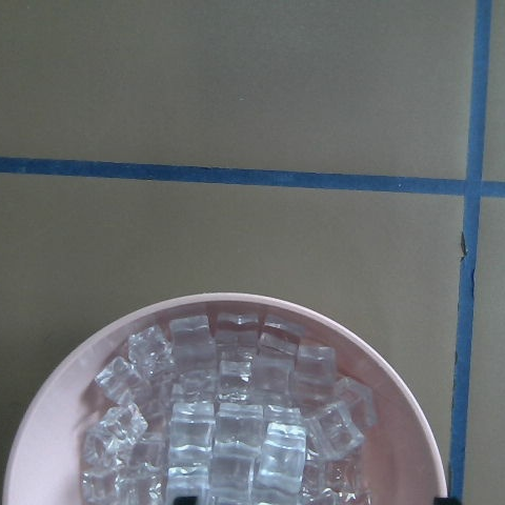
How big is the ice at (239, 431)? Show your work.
Physical size ≈ 2.5 cm
Opposite edges: (238, 454), (241, 406)
Size in the image = sqrt((241 - 238)^2 + (454 - 406)^2) = 48 px
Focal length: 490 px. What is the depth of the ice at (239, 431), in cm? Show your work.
Distance = focal length * physical size / size in the image = 490 * 2.5 / 48 = 25.5 cm
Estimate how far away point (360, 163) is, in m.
0.315
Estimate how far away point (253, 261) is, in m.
0.316
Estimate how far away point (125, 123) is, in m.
0.313
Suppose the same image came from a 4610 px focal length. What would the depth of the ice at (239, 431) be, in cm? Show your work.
Distance = focal length * physical size / size in the image = 4610 * 2.5 / 48 = 240.1 cm
